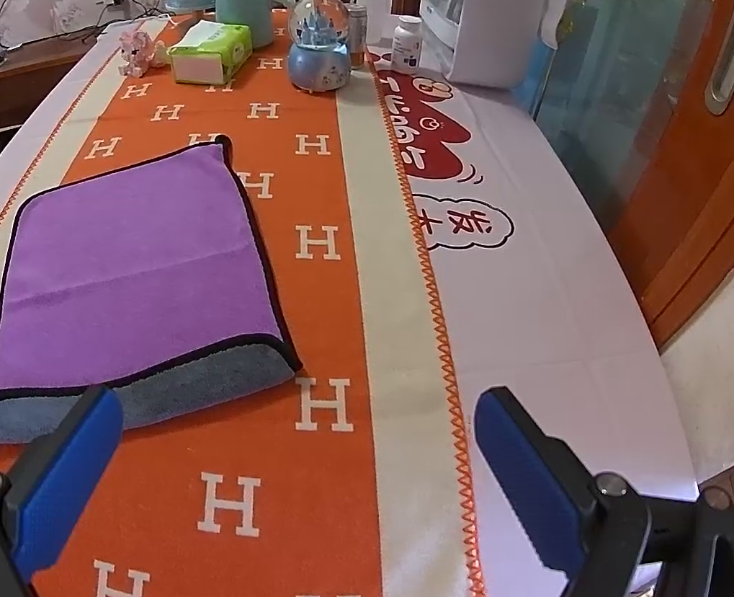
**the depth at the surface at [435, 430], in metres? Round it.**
0.34

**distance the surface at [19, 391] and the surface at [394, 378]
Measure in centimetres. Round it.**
32

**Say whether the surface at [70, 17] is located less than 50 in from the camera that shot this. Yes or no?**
No

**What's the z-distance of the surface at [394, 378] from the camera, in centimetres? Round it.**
37

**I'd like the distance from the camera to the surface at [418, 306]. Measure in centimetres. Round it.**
41

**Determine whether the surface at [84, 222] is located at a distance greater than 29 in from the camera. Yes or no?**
No

